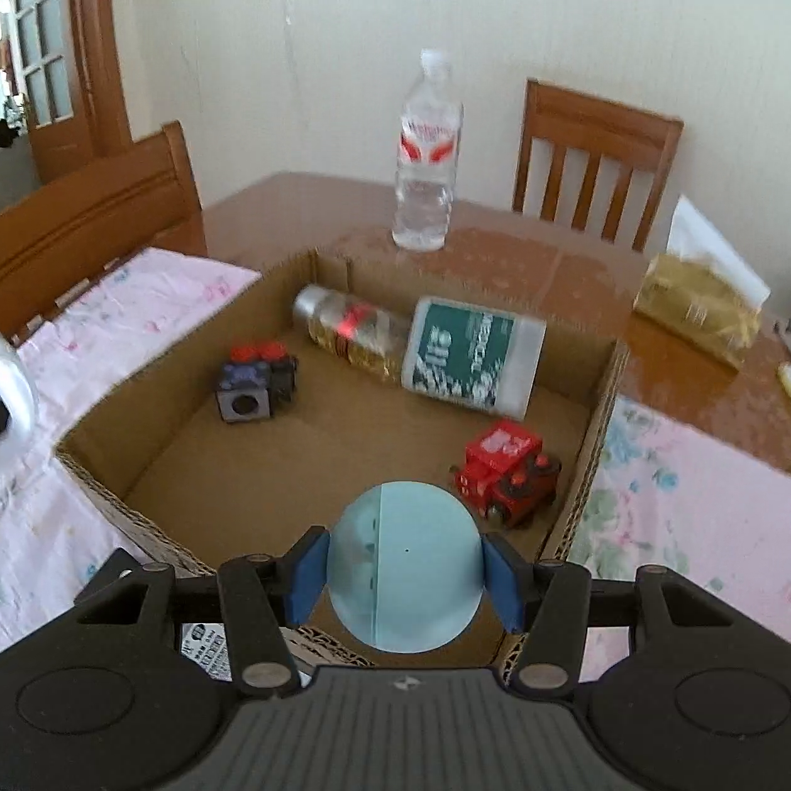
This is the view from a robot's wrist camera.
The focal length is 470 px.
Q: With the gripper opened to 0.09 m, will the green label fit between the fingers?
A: yep
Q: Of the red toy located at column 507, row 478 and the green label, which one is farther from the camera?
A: I think the green label.
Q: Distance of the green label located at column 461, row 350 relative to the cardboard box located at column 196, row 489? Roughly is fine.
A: Best guess: 0.18 m.
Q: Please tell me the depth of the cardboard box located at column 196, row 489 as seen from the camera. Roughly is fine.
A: 0.27 m or so.
